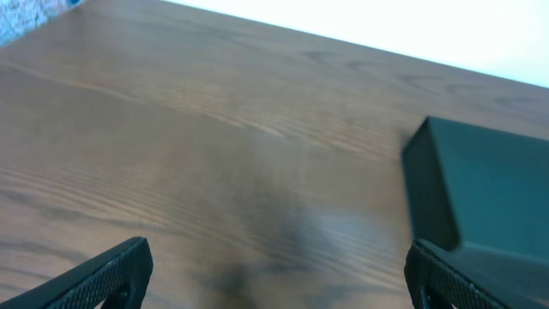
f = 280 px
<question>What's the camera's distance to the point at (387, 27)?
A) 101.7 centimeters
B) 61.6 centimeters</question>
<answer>B</answer>
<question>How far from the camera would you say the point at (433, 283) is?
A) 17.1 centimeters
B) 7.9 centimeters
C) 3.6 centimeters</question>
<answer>B</answer>
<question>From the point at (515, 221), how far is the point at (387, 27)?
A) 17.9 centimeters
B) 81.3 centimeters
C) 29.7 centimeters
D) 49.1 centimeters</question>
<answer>D</answer>
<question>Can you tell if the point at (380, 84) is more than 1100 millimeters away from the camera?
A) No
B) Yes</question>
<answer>A</answer>
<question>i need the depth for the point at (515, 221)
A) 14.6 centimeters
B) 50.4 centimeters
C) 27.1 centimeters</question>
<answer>C</answer>
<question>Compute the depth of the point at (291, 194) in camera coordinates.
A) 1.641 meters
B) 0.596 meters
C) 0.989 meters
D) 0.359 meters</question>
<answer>D</answer>
